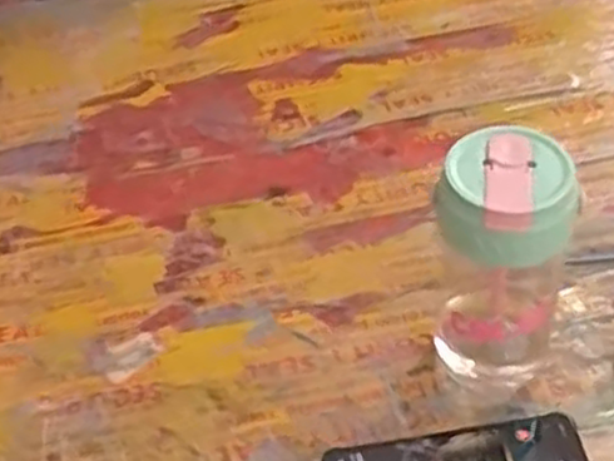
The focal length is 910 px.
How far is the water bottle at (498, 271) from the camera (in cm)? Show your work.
Endpoints: (526, 126), (466, 380)
Real size ~ 17.3 cm
Apparent size = sqrt((526 - 466)**2 + (380 - 126)**2) = 261 px
Depth = focal length * real size / apparent size = 910 * 17.3 / 261 = 60.3 cm
